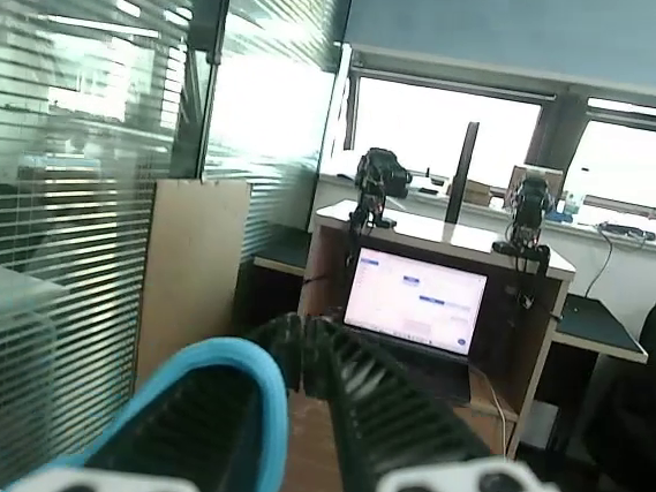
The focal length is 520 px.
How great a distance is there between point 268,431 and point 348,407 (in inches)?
0.76

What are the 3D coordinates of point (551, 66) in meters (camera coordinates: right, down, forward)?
(0.977, -0.785, 2.275)

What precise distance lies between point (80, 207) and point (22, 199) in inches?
5.88

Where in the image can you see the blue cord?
[218, 352]

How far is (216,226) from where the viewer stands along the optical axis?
1717mm

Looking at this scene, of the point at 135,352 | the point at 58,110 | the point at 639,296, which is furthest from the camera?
the point at 639,296

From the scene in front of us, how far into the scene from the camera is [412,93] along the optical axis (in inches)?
102.10

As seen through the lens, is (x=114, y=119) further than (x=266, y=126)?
No

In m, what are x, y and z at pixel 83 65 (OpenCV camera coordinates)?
(-0.497, -0.368, 1.072)

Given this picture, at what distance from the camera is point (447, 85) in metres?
2.544

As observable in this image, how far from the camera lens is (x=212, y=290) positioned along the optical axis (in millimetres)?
1775

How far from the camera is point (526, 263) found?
138.5 centimetres

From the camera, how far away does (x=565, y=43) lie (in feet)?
7.359

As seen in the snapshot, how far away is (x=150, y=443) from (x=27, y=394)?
1248 millimetres

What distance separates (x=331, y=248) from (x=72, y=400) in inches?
29.75

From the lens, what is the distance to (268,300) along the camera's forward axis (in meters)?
2.253

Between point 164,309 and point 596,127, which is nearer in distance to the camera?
point 164,309

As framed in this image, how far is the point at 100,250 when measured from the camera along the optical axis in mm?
1246
